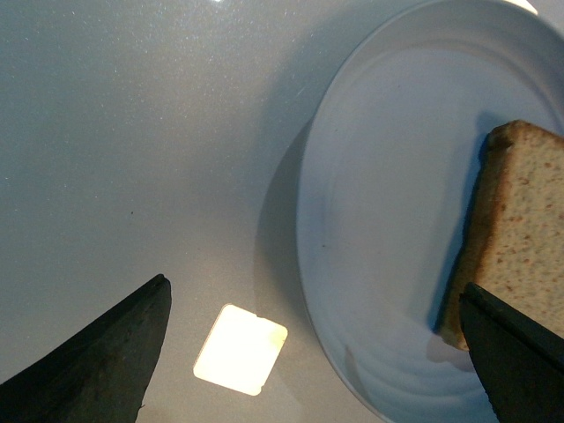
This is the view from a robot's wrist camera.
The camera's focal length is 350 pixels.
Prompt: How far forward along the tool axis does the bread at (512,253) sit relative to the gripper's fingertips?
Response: 5.8 cm.

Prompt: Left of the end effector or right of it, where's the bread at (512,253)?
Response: Right.

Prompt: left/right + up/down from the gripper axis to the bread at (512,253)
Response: Right: 10.1 cm; down: 2.9 cm.

